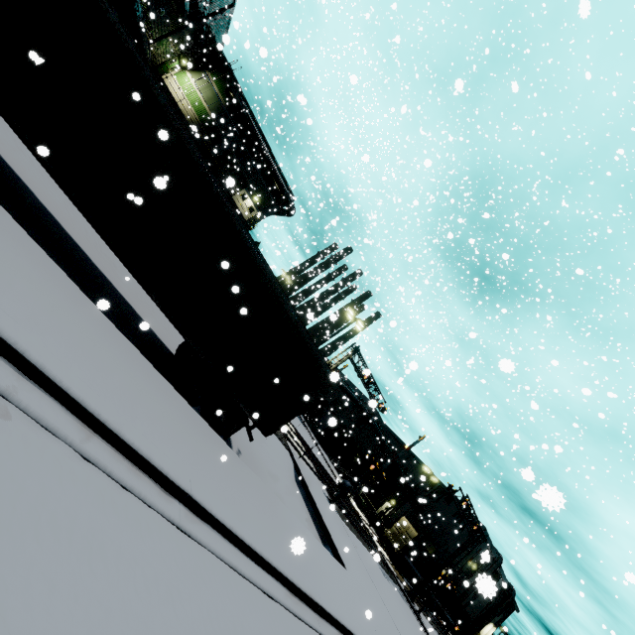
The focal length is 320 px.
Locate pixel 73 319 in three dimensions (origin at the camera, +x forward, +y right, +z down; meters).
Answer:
(5.19, -3.98, 0.04)

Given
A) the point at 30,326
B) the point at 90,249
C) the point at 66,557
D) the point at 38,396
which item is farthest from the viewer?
the point at 90,249

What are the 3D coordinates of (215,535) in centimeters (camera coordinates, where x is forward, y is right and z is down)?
(548, -175, 376)

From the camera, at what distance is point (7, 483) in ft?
9.48

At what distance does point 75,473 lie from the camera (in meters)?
3.66

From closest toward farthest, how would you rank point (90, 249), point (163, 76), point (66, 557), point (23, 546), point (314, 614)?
point (23, 546) → point (66, 557) → point (314, 614) → point (90, 249) → point (163, 76)

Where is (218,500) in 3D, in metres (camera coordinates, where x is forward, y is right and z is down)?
(5.93, -1.84, 3.42)

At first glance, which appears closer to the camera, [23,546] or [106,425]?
[23,546]

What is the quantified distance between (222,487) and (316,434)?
49.6 meters

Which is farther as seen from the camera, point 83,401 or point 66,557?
point 83,401

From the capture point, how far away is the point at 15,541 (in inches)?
105

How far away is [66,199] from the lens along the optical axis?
10.3 m

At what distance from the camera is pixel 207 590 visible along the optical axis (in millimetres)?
4504

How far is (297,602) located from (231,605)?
110 inches

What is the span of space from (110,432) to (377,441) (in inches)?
2208

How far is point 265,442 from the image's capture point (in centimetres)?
1495

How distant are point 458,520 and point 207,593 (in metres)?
71.7

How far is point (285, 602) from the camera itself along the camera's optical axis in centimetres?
627

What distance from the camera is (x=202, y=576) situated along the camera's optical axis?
15.1 feet

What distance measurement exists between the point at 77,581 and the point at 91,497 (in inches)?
35.6

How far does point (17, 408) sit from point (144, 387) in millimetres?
2543

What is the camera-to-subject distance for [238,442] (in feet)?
37.6
